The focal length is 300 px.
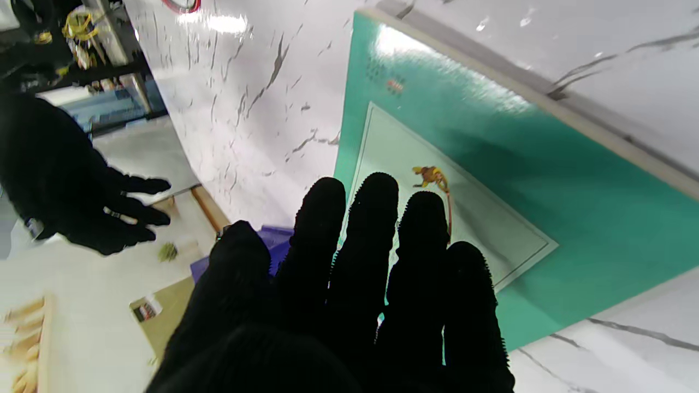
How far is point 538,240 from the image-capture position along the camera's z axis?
118mm

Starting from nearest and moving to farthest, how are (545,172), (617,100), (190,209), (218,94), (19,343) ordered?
(617,100) < (545,172) < (218,94) < (19,343) < (190,209)

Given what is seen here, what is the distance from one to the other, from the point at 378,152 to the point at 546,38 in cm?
9.7

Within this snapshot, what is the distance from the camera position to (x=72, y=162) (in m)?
0.28

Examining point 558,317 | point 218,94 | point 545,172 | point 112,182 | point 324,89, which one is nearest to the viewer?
point 545,172

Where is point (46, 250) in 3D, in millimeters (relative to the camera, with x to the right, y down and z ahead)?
(-986, 149, 995)

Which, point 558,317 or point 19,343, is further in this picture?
point 19,343

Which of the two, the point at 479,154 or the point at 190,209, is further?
the point at 190,209

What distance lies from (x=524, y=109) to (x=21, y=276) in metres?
1.36

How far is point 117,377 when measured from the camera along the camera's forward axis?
68.3 centimetres

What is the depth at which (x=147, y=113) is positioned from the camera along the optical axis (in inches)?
65.39

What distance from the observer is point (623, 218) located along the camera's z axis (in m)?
0.09

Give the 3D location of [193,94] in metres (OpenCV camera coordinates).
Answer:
(-0.245, -0.190, 0.506)

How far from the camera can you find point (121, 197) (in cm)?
30.9

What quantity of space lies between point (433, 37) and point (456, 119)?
0.112 ft

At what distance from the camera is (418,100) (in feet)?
0.45

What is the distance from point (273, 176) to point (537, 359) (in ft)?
0.96

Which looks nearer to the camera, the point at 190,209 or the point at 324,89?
the point at 324,89

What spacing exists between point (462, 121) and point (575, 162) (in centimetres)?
4.3

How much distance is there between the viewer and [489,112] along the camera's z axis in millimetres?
113

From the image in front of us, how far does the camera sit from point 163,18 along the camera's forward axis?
45.4cm

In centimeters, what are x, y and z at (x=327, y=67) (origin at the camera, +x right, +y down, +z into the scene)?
(-0.6, -8.6, 18.4)

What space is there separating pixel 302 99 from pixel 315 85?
0.03 m
